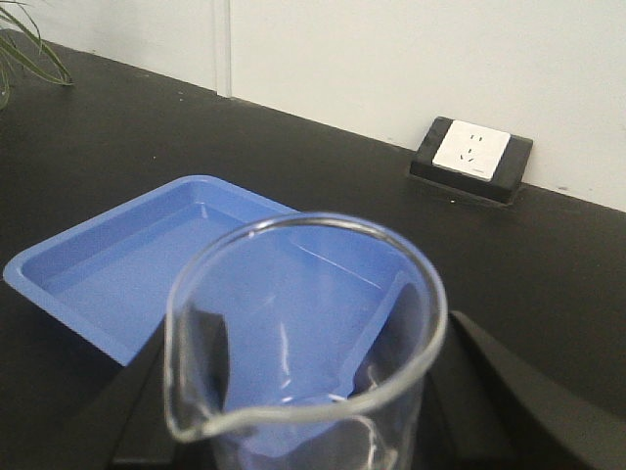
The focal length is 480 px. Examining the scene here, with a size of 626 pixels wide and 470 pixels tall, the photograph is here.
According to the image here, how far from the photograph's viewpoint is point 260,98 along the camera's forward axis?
94.3 centimetres

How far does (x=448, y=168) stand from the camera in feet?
2.316

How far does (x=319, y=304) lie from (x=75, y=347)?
1.159 ft

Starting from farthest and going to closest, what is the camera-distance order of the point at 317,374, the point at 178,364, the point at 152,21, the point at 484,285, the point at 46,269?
the point at 152,21 → the point at 484,285 → the point at 46,269 → the point at 317,374 → the point at 178,364

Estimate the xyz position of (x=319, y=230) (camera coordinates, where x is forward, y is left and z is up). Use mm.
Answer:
(123, -2, -3)

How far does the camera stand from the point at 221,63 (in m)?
0.954

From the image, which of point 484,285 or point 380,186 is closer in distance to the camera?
point 484,285

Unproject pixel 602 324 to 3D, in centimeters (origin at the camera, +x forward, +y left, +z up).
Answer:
(48.8, -28.8, -10.5)

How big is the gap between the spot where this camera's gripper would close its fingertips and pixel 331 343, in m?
0.021

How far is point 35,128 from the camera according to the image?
2.545 ft

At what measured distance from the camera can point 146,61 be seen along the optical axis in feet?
3.500

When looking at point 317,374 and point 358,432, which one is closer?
point 358,432

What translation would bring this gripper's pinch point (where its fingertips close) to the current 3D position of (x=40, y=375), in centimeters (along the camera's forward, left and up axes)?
(26.3, 21.4, -9.2)

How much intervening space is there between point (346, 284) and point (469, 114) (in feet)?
2.241

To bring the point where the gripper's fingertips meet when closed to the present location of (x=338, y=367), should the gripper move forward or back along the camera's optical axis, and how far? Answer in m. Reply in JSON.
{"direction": "forward", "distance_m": 0.023}

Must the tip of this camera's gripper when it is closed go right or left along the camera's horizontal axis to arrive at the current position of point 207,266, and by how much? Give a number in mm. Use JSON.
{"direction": "left", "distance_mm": 25}

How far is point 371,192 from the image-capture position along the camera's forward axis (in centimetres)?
68.0

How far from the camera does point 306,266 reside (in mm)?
129

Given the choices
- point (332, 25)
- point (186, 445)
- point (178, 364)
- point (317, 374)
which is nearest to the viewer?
point (186, 445)

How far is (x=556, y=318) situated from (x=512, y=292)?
1.92 inches

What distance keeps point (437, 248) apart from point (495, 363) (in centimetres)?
49.6

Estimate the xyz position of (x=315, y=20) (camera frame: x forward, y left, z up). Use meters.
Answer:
(0.822, -0.004, 0.338)

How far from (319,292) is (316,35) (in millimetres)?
777

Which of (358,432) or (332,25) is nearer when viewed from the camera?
(358,432)

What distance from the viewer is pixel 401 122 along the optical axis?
0.813 metres

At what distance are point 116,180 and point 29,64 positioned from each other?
0.457 meters

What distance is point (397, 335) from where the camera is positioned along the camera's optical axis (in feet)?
0.341
